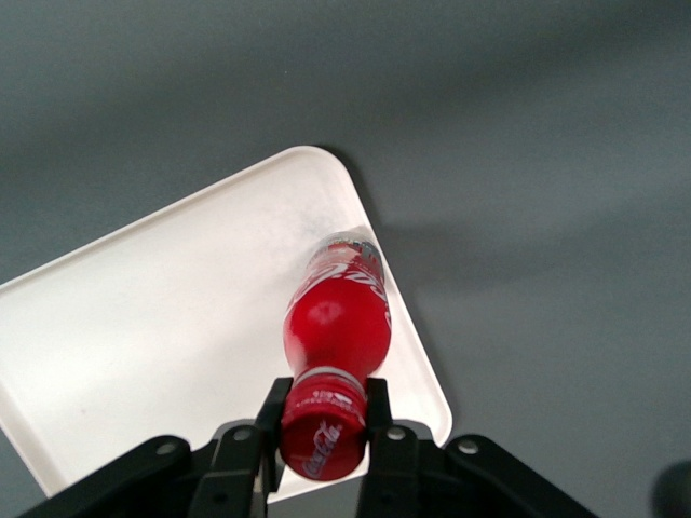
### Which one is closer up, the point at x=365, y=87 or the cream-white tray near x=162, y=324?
point at x=365, y=87

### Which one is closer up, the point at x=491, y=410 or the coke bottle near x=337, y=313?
coke bottle near x=337, y=313

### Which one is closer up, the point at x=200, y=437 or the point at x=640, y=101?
point at x=640, y=101

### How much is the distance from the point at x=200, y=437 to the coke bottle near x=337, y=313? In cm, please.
26.5

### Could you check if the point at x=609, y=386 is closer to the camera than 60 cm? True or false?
True

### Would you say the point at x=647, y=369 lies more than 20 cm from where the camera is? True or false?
True

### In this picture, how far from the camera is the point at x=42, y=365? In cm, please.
36.0

